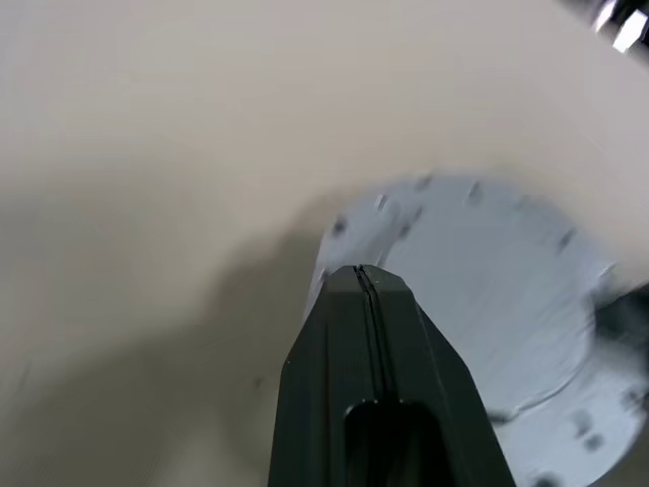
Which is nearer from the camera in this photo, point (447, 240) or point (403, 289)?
point (403, 289)

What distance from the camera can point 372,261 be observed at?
0.338 feet

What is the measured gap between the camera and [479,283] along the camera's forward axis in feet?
0.34

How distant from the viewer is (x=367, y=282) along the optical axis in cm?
8.0

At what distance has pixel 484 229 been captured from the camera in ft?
0.36

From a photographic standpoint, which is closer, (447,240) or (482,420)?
(482,420)

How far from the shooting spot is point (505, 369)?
0.10 m

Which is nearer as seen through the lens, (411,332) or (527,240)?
(411,332)

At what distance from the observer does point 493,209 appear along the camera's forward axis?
11.1 centimetres

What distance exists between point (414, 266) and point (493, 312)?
0.077ft

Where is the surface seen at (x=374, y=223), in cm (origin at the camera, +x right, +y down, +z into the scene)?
(1.3, -0.6, 10.7)

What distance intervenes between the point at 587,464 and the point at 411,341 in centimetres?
6.9

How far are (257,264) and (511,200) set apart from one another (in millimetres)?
84

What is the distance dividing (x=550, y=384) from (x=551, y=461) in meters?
0.02

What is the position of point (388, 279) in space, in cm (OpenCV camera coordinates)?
(1.3, 0.7, 8.1)

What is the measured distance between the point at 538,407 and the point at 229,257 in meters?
0.10

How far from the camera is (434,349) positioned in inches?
2.61

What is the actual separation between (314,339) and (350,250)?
40mm

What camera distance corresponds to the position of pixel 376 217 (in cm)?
10.7

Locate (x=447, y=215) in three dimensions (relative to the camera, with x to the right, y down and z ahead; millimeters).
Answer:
(34, -8, 110)

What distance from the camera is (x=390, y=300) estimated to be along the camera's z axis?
0.07m
